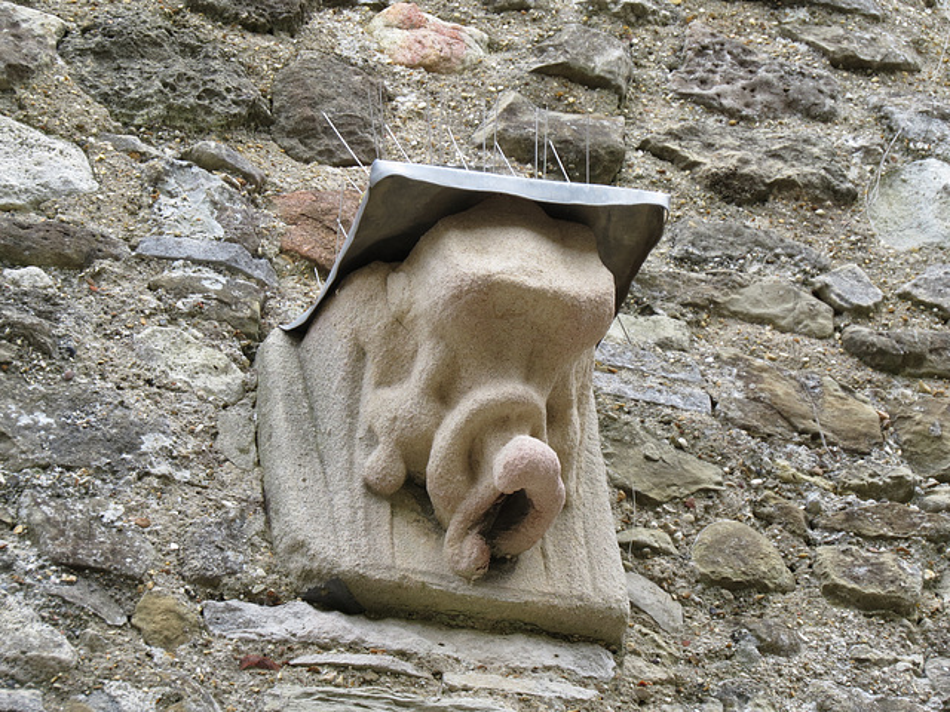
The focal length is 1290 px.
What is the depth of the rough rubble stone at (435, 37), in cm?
368.9
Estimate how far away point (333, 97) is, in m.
3.30
